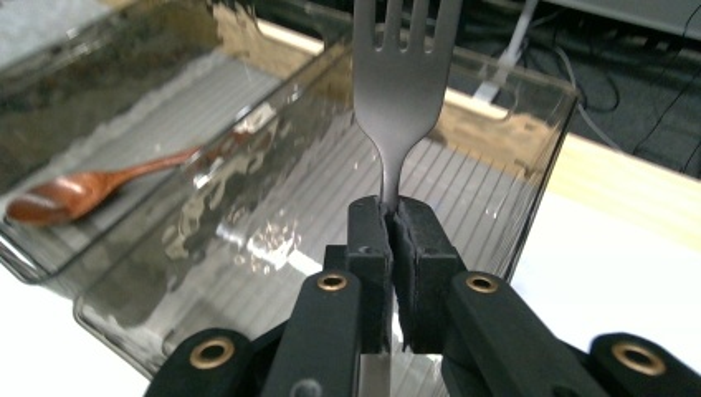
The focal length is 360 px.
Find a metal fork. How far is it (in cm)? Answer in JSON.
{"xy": [400, 85], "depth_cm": 8.1}
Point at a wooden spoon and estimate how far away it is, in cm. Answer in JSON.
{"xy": [101, 186], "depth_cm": 26.2}
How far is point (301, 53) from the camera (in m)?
0.34
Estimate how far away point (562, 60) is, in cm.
137.6
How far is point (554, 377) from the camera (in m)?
0.05
